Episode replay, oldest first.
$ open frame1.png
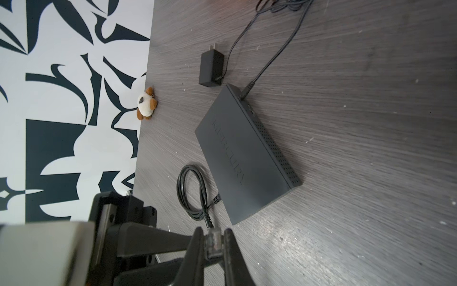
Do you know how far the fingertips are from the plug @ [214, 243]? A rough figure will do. about 9 millimeters
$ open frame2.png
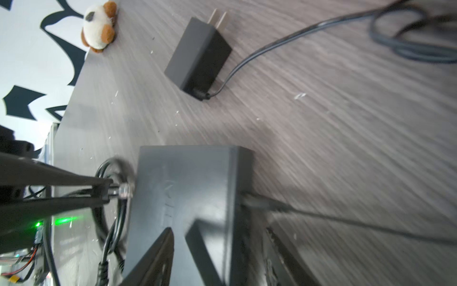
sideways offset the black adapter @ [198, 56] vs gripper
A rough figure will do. left: 14 millimeters
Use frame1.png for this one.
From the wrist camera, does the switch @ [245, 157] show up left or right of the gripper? right
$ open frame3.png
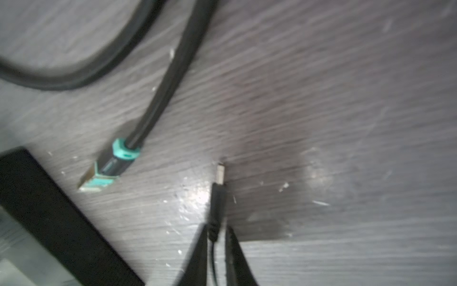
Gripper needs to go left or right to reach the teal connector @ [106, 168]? left
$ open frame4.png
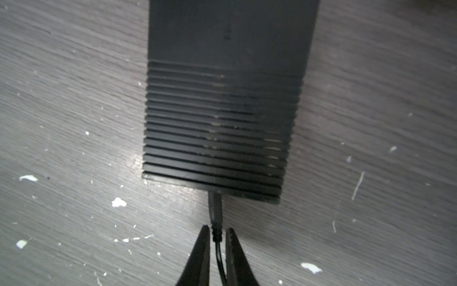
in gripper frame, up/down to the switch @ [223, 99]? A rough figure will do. up: 73 millimeters
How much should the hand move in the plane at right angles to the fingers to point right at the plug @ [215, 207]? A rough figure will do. left: 1 millimeter, up: 12 millimeters
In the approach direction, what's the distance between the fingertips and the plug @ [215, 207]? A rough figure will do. about 9 millimeters
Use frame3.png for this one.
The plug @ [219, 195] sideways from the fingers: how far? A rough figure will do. right: 1 millimeter
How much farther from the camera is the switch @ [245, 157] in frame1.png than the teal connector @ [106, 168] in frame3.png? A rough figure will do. 126 millimeters
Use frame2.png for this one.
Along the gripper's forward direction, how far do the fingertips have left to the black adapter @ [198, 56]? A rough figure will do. about 73 millimeters
